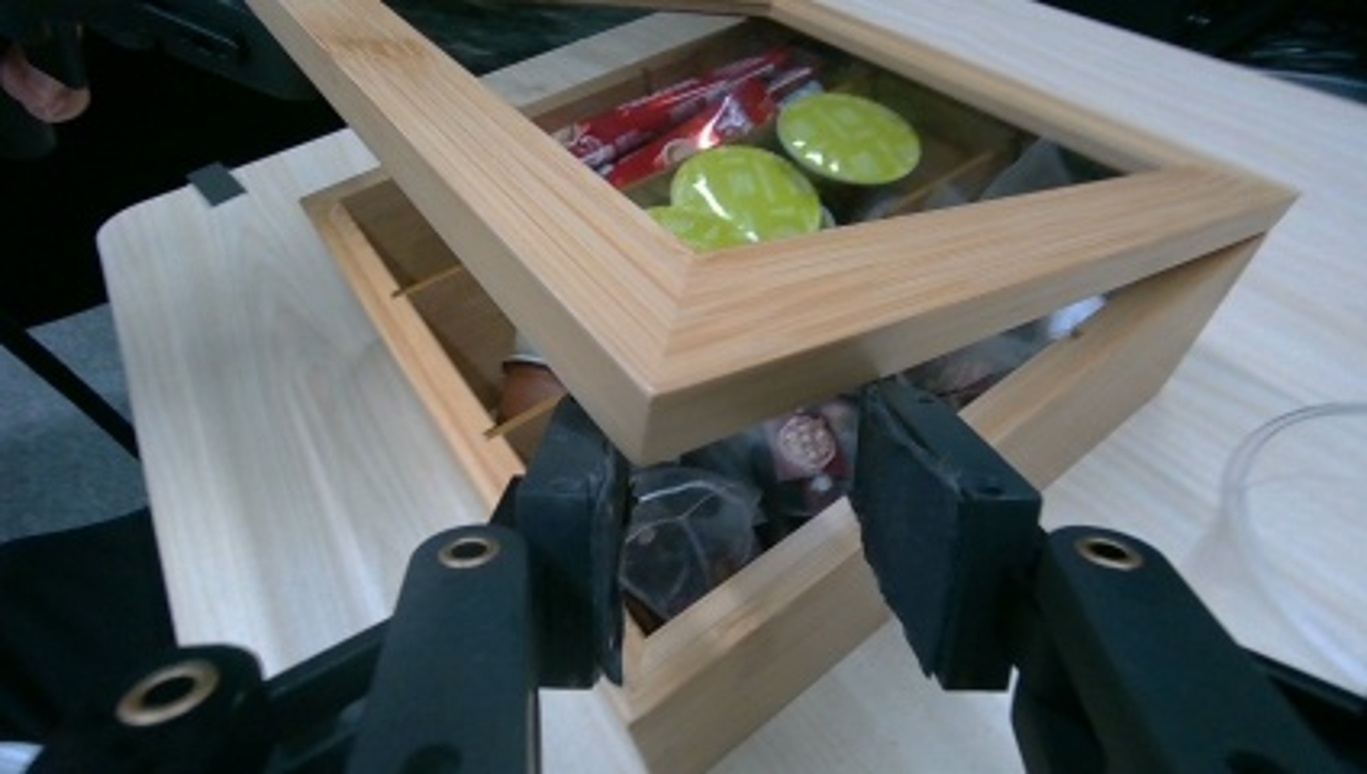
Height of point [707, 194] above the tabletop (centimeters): 7
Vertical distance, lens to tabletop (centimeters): 21
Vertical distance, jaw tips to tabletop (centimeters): 12
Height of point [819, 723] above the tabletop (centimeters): 0
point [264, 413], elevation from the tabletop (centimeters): 0
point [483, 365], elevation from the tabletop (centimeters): 3
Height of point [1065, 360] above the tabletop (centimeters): 8
